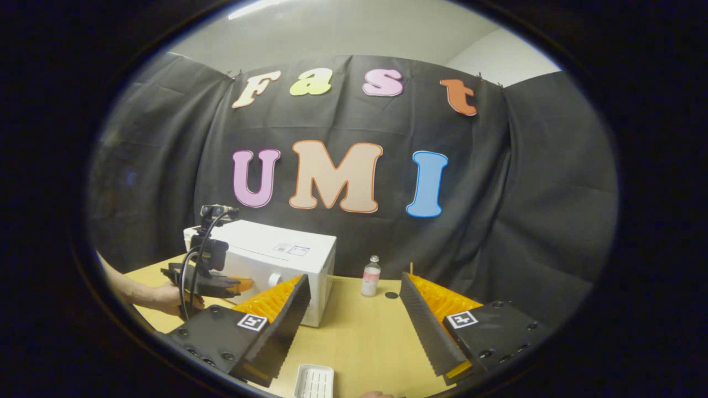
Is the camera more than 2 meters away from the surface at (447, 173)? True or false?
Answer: false
